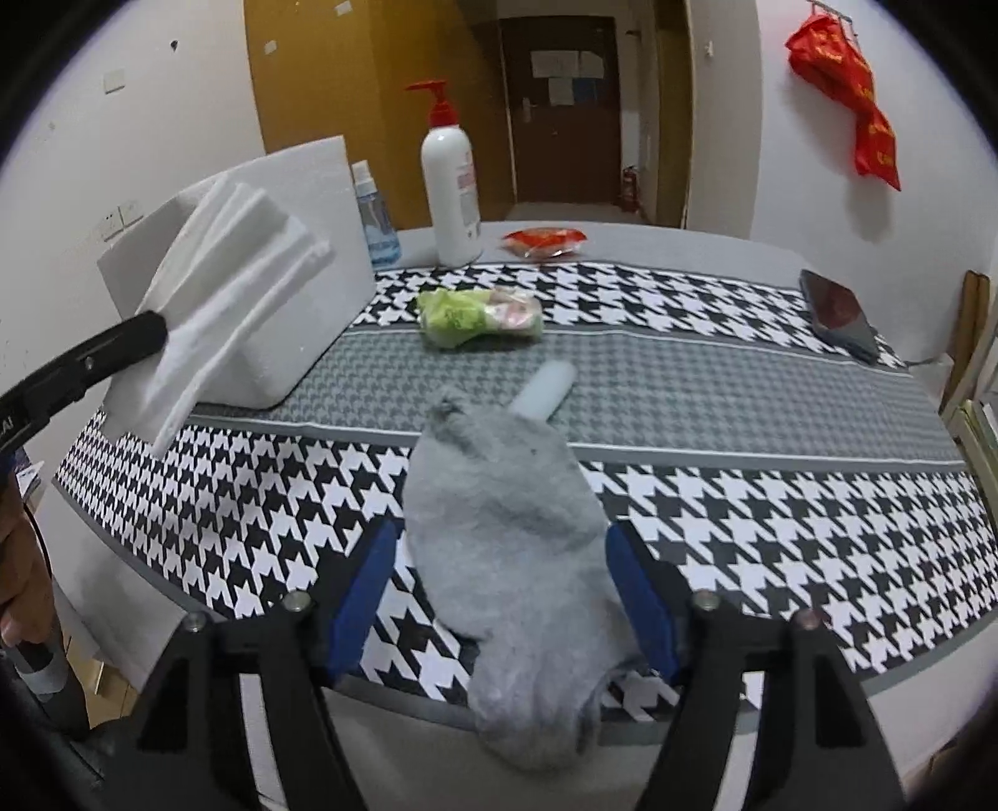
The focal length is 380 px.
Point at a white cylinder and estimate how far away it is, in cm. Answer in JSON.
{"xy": [546, 387], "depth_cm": 20.4}
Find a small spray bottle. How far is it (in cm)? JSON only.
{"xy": [375, 219], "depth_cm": 36.8}
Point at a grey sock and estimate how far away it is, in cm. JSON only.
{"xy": [506, 549], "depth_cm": 14.3}
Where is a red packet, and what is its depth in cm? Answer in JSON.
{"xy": [546, 241], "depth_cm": 34.1}
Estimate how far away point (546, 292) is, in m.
0.31
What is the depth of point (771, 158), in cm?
75.0
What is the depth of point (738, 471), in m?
0.16
